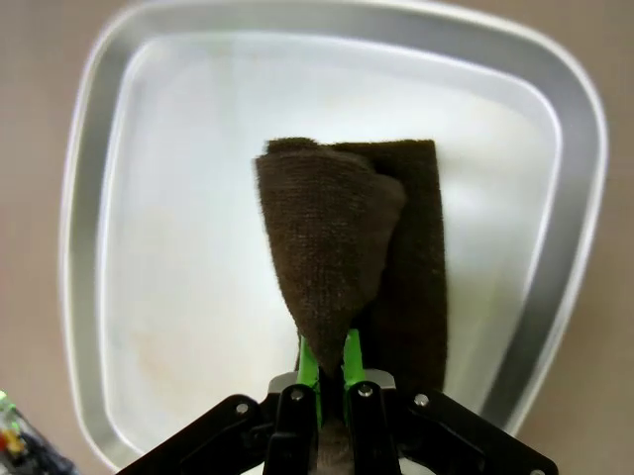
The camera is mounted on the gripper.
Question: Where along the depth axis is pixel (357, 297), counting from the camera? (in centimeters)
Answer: Around 12.9 cm.

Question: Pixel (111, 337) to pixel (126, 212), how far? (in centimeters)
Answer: I get 10.0 cm.

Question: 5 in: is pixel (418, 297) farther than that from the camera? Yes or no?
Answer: Yes.

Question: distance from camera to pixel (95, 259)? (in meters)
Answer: About 0.225 m.

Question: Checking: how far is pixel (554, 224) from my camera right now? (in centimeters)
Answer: Approximately 14.8 cm.

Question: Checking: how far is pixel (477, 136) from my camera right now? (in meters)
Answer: Pixel (477, 136) sits about 0.155 m away.

